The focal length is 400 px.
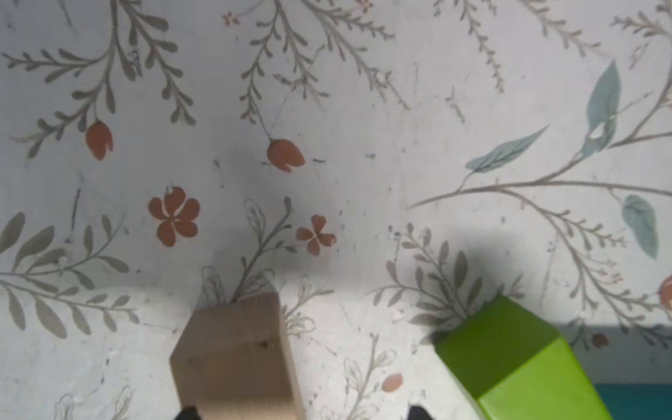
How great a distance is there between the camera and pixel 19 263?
0.11m

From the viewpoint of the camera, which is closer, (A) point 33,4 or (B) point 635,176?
(A) point 33,4

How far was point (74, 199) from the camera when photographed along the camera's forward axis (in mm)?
112

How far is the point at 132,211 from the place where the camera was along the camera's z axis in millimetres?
116

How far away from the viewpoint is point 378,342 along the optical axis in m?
0.13

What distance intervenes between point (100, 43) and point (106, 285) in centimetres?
6.8

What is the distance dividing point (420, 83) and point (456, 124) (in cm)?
1.7

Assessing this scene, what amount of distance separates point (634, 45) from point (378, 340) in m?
0.12

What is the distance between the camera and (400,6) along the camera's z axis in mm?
120

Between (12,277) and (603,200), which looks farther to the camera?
(603,200)

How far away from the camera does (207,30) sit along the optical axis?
0.11 meters

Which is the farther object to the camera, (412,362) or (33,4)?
(412,362)

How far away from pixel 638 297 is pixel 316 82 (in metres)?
0.13

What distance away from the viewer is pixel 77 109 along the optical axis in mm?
109

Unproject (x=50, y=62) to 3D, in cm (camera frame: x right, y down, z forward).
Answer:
(-8.2, -4.0, 10.6)

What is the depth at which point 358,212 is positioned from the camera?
0.13 metres

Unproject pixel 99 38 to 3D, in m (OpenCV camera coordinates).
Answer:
(-0.068, -0.046, 0.108)

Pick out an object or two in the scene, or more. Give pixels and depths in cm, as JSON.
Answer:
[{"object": "tan block", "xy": [247, 418], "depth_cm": 10.2}]
